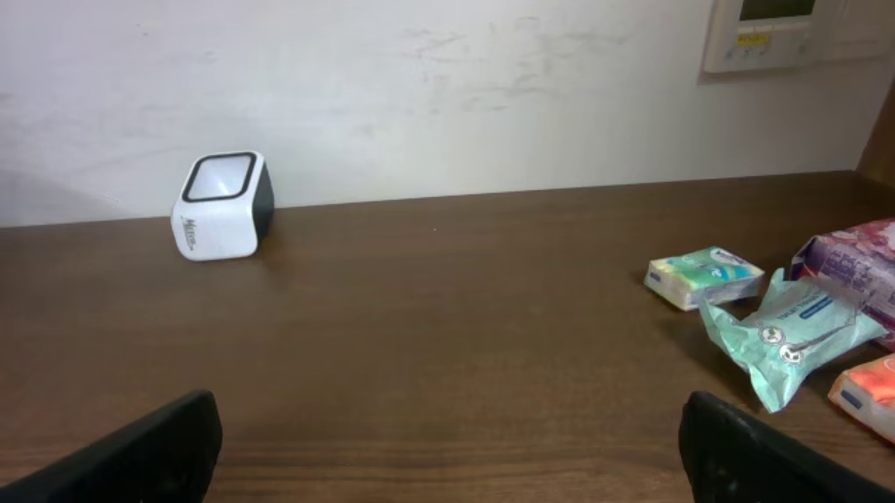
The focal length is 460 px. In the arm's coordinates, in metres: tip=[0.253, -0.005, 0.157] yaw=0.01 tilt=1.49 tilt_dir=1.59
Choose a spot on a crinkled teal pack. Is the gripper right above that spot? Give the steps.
Crinkled teal pack: at (806, 326)
Spot straight below the gripper: below the image
Error right in the image ≈ 0.228 m
Error up in the image ≈ 0.170 m
Image right, in the arm's axes = (cos(yaw), sin(yaw)) = (cos(0.01), sin(0.01)) = (1.000, 0.010)
Image up, in the arm's axes = (-sin(yaw), cos(yaw)) = (-0.010, 1.000)
Move = error right × image right + error up × image up = 0.228 × (1.000, 0.010) + 0.170 × (-0.010, 1.000) = (0.226, 0.172) m
Goal = tip + move = (0.253, -0.005) + (0.226, 0.172) = (0.479, 0.167) m
Distance to move = √(0.226² + 0.172²) = 0.284 m
Lined up (within 0.02 m)? 0.284 ≥ 0.02, so no
